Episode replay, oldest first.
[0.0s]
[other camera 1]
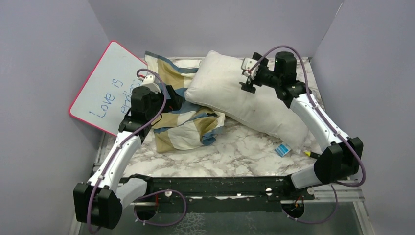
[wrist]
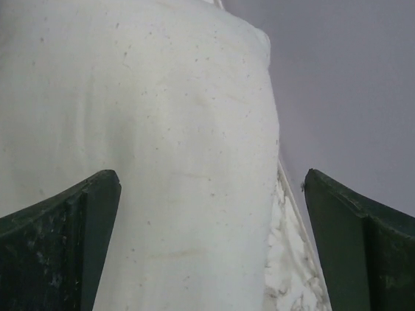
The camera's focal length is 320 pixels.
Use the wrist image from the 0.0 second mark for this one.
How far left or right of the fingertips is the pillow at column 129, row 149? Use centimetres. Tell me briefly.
That's 6.3 cm to the left.
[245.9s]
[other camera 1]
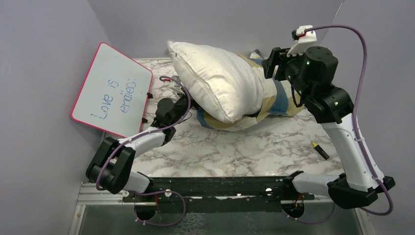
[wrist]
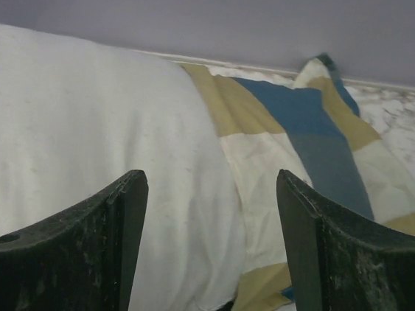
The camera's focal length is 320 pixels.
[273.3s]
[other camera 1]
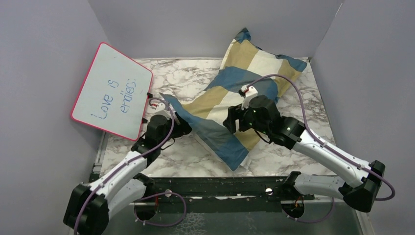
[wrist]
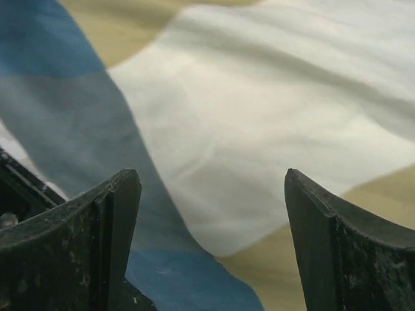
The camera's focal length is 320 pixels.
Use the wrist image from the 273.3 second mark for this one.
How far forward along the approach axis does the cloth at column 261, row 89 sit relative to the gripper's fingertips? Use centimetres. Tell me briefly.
Estimated 5.6 cm.
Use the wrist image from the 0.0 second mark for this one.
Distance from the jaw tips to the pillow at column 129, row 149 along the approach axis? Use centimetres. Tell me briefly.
6.2 cm more.
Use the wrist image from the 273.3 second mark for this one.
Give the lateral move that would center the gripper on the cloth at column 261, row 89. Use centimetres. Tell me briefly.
Approximately 2.8 cm to the right.
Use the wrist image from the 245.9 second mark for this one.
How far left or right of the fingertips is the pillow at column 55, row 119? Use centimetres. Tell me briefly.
Should be 11.0 cm to the left.
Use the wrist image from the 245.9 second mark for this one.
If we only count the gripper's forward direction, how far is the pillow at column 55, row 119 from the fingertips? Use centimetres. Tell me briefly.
6.9 cm ahead.
